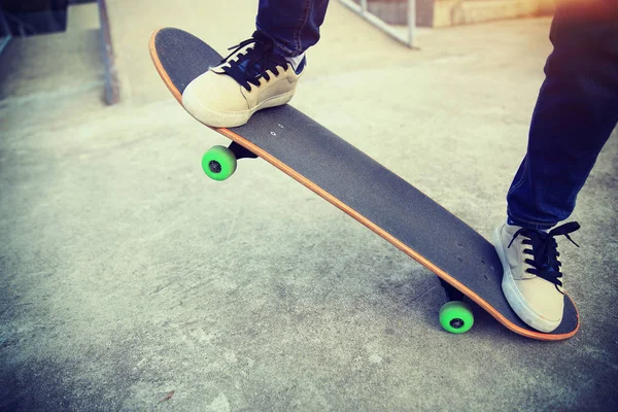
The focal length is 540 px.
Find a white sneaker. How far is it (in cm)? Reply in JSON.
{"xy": [243, 83], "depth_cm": 81.2}
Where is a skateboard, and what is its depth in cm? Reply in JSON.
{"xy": [356, 192], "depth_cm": 79.3}
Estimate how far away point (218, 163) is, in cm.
82.9
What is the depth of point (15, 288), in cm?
92.2
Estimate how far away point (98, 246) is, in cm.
103.2
